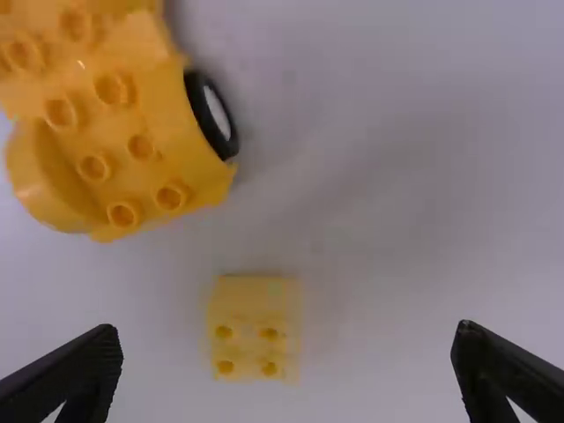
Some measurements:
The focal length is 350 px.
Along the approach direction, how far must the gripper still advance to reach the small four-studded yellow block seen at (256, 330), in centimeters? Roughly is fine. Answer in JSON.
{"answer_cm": 2}
